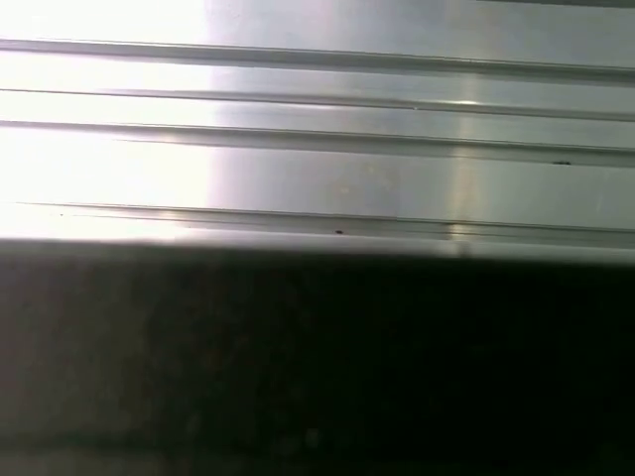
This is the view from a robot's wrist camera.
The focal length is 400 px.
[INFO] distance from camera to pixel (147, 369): 16.7 centimeters
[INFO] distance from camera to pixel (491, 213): 19.3 centimeters
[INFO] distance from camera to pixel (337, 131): 19.2 centimeters
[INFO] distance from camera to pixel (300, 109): 19.2 centimeters
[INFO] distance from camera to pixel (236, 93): 19.1 centimeters
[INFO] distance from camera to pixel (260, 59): 19.2 centimeters
